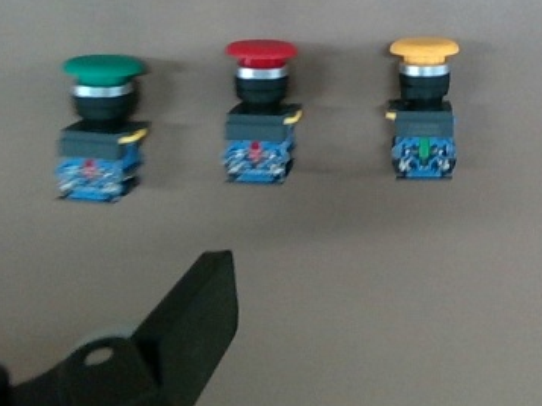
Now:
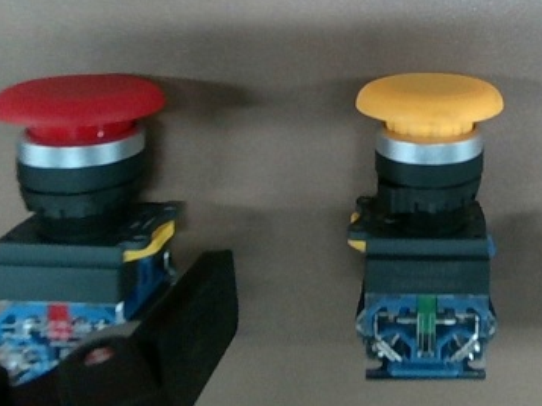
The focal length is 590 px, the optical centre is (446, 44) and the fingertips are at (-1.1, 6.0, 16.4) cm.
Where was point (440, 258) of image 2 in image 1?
[430, 120]
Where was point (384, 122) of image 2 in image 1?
[403, 57]
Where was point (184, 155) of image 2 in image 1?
[302, 80]
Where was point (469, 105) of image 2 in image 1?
[443, 48]
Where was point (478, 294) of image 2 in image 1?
[448, 137]
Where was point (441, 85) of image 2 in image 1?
[429, 41]
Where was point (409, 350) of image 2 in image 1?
[416, 165]
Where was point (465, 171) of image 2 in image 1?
[441, 79]
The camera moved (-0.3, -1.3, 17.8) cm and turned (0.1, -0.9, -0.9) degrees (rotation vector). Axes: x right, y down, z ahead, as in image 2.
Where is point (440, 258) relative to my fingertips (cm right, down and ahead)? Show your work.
In image 1: (430, 120)
Lens distortion: small
Corrected for the turn = (430, 120) rotated by (-0.1, 0.9, 0.9) degrees = (438, 121)
Disparity in y = 121 - 258 = -137 px
Pixels from centre = 121 - 44 = 77 px
Depth = (focal length * move down - pixels from centre * move ahead) / disparity = (590 * (-1.3) - 77 * 17.8) / (-137) = (-767 - 1370.6) / (-137) = -2137.6 / (-137) = 15.6 cm
Right of the camera = (x - centre x) * depth / focal length = (440 - 446) * 15.6 / 590 = -0.2 cm
Down from the camera = (y - centre y) * depth / focal length = (258 - 44) * 15.6 / 590 = 5.7 cm
Offset = (right, down, depth) - fingertips = (-0.2, 5.7, 15.6) - (-1.1, 6.0, 16.4) = (0.9, -0.3, -0.8) cm
Between the fingers? yes
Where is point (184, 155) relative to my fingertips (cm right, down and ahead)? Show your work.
In image 1: (302, 80)
Lens distortion: small
Corrected for the turn = (302, 80) rotated by (-0.1, 0.9, 0.9) degrees = (311, 79)
Disparity in x = 311 - 184 = 127 px
Pixels from centre = 311 - 446 = -135 px
Depth = (focal length * move right - pixels from centre * move ahead) / disparity = (590 * (-0.3) - (-135) * 17.8) / 127 = (-177 - (-2403)) / 127 = 2226 / 127 = 17.5 cm
Right of the camera = (x - centre x) * depth / focal length = (184 - 446) * 17.5 / 590 = -7.8 cm
Down from the camera = (y - centre y) * depth / focal length = (155 - 44) * 17.5 / 590 = 3.3 cm
Offset = (right, down, depth) - fingertips = (-7.8, 3.3, 17.5) - (-1.1, 6.0, 16.4) = (-6.7, -2.7, 1.1) cm
Between the fingers? no
